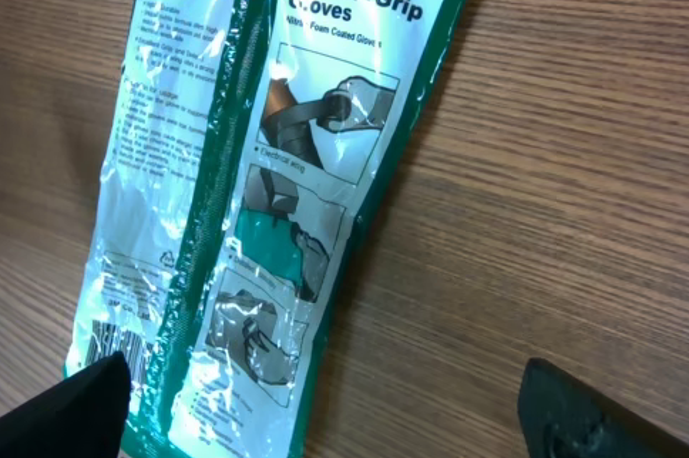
(1) I'd like to know the vertical offset, gripper frame, from my fingers' line to the package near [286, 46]. In meters, please.
Solution: up: 0.056 m
(2) Align with the package: left or right?
Solution: left
(3) How far does the barcode sit to either side of the jaws? In meters, please.
Solution: left: 0.104 m
